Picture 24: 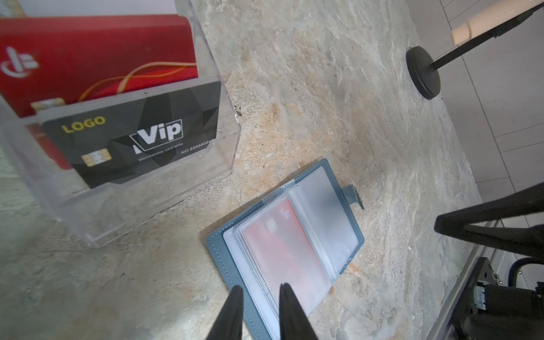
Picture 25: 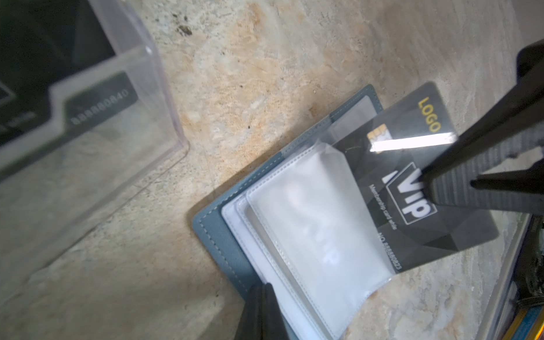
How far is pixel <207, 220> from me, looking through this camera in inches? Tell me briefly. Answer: About 3.4 in from the camera.
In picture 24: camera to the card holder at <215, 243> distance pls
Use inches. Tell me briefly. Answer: About 5.5 in.
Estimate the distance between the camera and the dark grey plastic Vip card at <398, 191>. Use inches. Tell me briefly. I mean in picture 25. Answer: It's about 4.0 in away.
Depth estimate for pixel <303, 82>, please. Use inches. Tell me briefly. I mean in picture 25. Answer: Looks like 5.2 in.
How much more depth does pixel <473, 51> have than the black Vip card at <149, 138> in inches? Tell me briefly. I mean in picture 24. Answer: That's about 16.6 in.
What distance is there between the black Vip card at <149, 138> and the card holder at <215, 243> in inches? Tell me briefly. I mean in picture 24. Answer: 3.2 in or so.
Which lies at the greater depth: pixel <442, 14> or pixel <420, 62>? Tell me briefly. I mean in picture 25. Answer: Probably pixel <442, 14>.
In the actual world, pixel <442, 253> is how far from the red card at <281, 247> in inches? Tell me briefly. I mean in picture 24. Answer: About 13.7 in apart.
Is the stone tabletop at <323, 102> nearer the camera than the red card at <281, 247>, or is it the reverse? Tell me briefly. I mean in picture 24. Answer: I'd say the red card.
